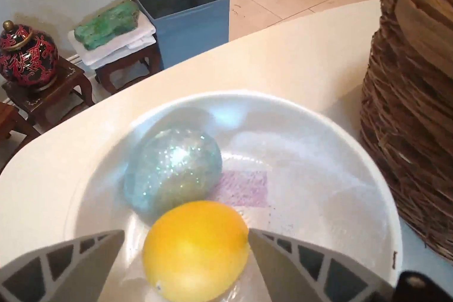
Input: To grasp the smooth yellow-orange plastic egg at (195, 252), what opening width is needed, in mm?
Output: Maybe 45 mm.
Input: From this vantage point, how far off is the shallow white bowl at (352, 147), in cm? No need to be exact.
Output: Somewhere near 12 cm.
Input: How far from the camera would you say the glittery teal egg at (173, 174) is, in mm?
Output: 133 mm.
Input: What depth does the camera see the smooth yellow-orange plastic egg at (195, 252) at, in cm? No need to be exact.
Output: Maybe 11 cm.
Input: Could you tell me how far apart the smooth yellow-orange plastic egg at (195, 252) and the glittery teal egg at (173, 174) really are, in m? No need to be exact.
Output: About 0.04 m, straight-line.
